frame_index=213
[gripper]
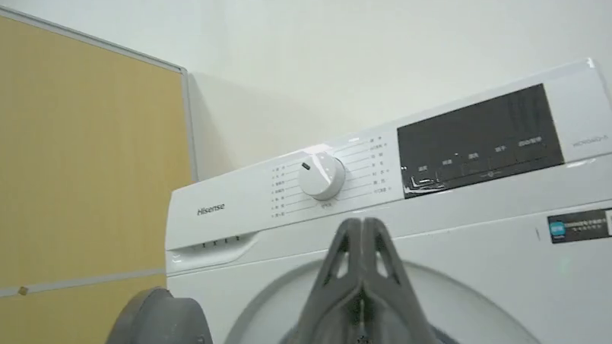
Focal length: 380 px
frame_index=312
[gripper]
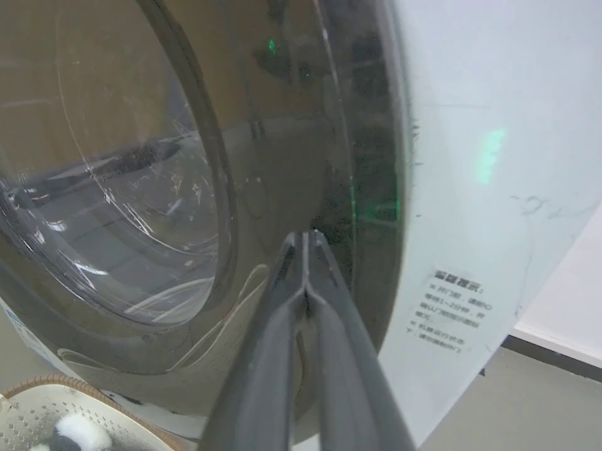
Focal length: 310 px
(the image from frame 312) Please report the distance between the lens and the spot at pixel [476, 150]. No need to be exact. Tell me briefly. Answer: Somewhere near 111 mm.
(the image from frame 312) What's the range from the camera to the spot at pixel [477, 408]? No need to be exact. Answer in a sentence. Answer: The depth is 619 mm.
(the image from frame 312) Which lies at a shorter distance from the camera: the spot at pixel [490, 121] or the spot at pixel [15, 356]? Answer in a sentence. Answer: The spot at pixel [490, 121] is nearer the lens.
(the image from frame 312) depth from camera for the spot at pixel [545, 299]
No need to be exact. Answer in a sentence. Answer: I'd say 640 mm.
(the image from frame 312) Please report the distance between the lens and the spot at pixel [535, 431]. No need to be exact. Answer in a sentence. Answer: The camera is 591 mm from the spot at pixel [535, 431].
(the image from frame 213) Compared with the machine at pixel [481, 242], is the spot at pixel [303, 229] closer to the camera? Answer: no
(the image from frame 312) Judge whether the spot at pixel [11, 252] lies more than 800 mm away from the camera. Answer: no
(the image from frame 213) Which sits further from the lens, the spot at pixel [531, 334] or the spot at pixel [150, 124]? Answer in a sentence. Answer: That would be the spot at pixel [150, 124].
